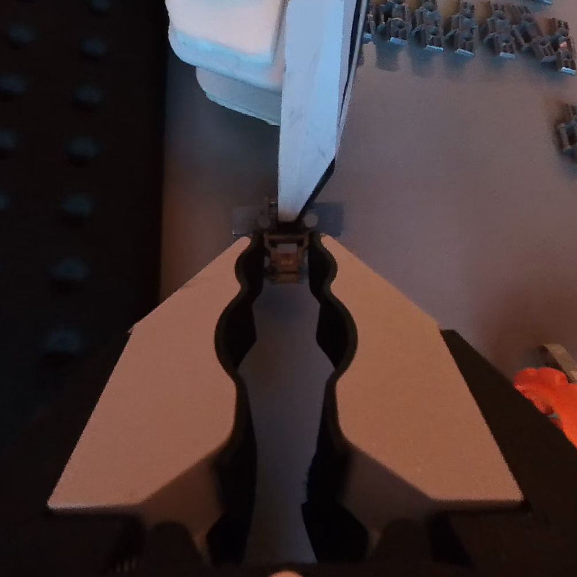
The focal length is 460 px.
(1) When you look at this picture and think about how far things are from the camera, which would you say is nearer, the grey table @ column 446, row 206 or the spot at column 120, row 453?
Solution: the spot at column 120, row 453
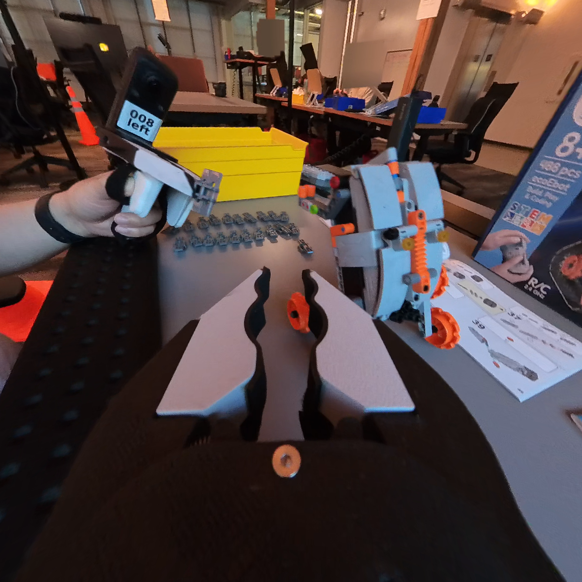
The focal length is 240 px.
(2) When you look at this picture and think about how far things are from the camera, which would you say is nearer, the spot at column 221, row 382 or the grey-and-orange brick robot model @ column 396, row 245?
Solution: the spot at column 221, row 382
